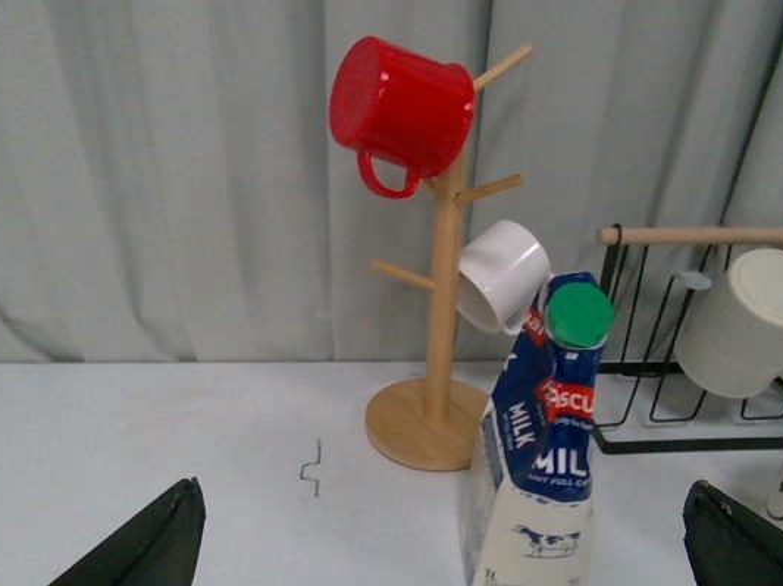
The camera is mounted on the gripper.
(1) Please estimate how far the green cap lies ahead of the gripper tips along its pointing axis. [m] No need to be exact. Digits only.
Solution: 0.17
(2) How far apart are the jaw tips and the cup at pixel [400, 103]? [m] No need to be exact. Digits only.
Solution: 0.29
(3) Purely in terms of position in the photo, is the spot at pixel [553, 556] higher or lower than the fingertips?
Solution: lower
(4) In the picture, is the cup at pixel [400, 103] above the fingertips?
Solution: yes
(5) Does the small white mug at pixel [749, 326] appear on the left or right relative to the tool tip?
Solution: right
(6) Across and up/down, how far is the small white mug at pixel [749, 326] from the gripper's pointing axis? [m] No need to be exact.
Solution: right: 0.25, down: 0.12
